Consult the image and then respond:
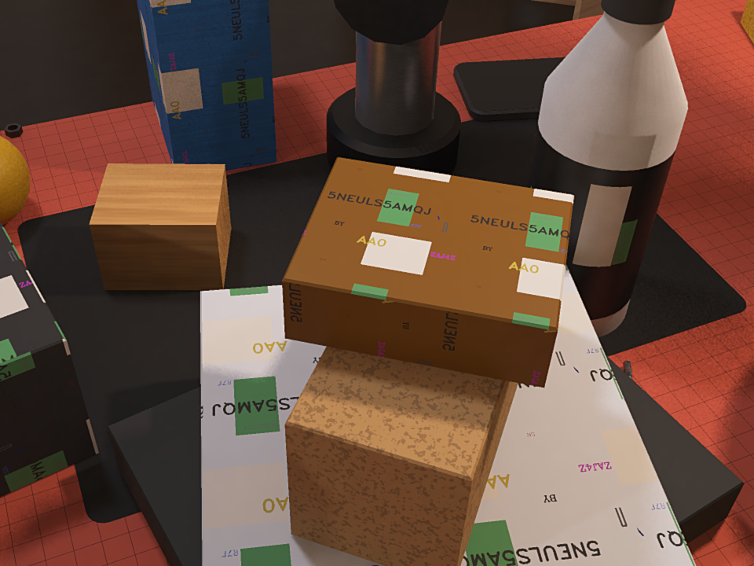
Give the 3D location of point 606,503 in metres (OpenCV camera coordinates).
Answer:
(0.087, 0.083, 0.351)

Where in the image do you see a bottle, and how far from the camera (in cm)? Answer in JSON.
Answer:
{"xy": [611, 148], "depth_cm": 40.8}

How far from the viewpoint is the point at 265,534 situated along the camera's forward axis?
0.337 meters

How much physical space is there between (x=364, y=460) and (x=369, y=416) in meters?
0.014

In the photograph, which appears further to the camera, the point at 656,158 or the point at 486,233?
the point at 656,158

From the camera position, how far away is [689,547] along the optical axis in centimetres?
40.3

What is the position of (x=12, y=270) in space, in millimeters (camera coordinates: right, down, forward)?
(-159, -5, 405)

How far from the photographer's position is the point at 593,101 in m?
0.404

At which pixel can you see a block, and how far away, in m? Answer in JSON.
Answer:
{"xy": [162, 226], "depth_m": 0.479}

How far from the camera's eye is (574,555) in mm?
335

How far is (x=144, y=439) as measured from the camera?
401 millimetres

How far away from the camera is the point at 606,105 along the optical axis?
0.402 meters

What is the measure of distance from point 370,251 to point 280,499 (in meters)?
0.105

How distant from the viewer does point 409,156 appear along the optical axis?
0.554 metres

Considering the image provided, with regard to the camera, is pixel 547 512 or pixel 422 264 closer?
pixel 422 264

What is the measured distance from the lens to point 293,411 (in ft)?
0.969

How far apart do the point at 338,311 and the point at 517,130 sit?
14.41 inches

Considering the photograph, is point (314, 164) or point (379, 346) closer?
point (379, 346)

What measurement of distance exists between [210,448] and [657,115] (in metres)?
0.235
